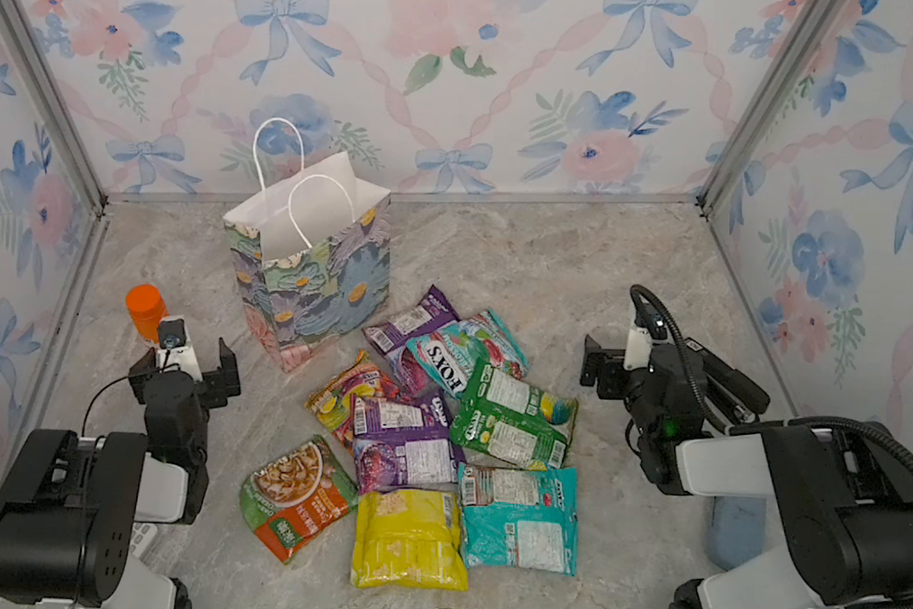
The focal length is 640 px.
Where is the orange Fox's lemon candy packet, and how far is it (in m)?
(333, 402), 0.929 m
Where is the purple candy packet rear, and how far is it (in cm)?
(434, 312), 103.1 cm
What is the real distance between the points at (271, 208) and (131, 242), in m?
0.403
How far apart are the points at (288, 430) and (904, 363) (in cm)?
82.1
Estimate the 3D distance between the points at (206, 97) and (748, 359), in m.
0.985
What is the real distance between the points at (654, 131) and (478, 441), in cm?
65.9
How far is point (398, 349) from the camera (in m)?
0.987
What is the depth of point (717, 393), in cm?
95.3
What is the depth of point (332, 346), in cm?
102.0
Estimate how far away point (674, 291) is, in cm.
110.4
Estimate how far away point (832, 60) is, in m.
0.954
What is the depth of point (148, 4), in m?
0.970
